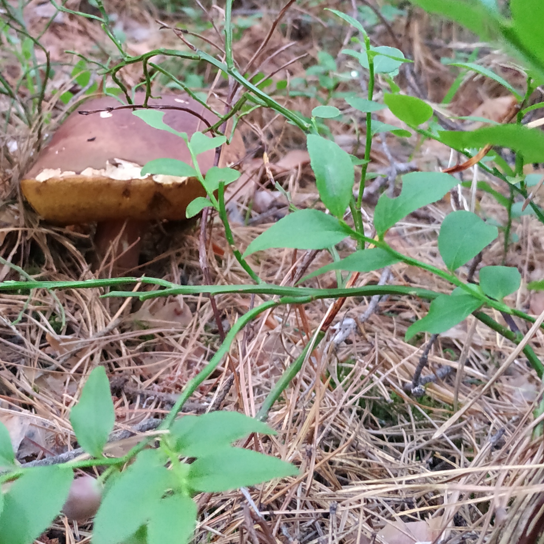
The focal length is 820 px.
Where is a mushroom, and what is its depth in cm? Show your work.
Position in the image: (115, 168)
Edges: (40, 214), (215, 117)
Span in the image = sqrt((215 - 40)^2 + (214 - 117)^2) = 200 px
Physical span: about 8.5 cm
Depth = focal length * physical span / span in the image = 820 * 8.5 / 200 = 34.9 cm
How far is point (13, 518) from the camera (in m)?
0.155
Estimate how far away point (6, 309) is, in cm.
35.4
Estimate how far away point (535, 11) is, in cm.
11.4
